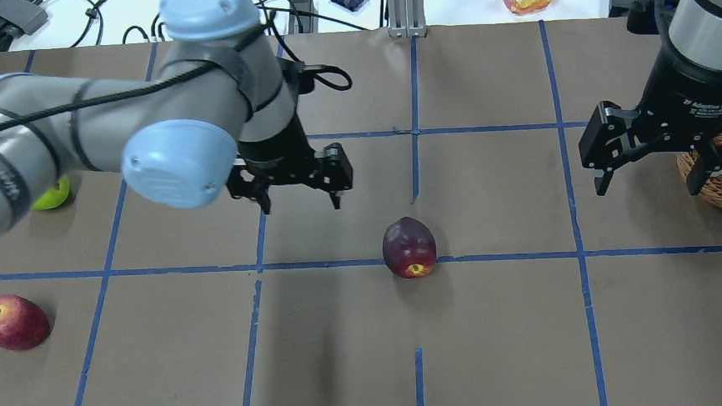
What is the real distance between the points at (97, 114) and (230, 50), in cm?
11.4
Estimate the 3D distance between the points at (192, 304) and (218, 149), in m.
0.48
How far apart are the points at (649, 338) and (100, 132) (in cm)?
71.3
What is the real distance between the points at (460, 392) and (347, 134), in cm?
47.4
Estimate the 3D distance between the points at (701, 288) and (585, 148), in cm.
41.8
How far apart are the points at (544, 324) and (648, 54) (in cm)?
55.0
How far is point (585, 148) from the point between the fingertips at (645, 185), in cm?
8.9
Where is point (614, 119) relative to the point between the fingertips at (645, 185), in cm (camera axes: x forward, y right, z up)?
-9.1, -6.5, 4.3
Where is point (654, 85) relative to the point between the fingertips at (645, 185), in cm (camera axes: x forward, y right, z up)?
-11.6, -4.1, 6.4
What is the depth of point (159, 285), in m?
0.89
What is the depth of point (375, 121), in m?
0.99
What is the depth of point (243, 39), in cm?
48.5
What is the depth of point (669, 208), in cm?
89.8
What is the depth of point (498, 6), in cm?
120.3
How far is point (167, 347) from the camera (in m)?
0.85
